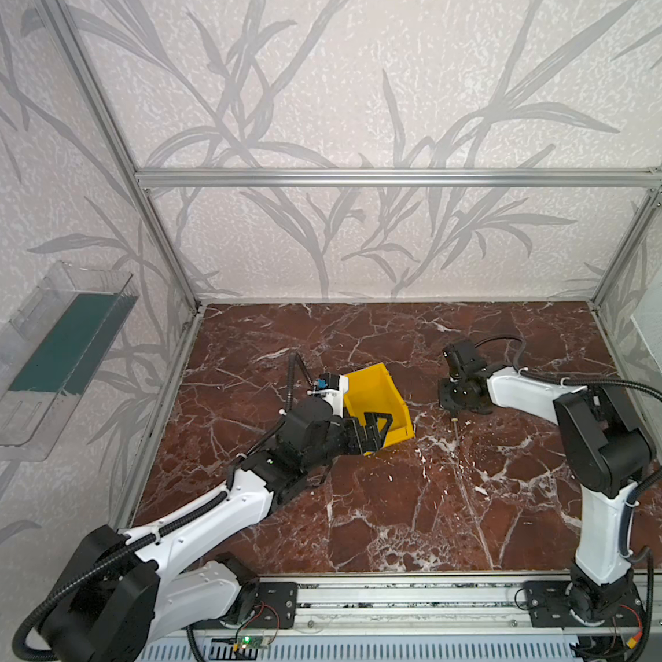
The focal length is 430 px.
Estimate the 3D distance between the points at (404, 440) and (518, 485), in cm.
25.8
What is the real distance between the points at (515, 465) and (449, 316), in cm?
45.1
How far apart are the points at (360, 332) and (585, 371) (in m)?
0.592
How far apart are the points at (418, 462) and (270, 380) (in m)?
0.417
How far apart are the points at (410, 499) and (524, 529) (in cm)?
23.1
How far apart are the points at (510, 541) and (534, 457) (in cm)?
19.3
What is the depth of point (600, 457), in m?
0.530
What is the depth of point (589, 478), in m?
0.544
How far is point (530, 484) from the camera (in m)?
0.898
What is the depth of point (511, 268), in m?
1.207
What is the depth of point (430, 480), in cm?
90.4
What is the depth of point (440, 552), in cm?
81.3
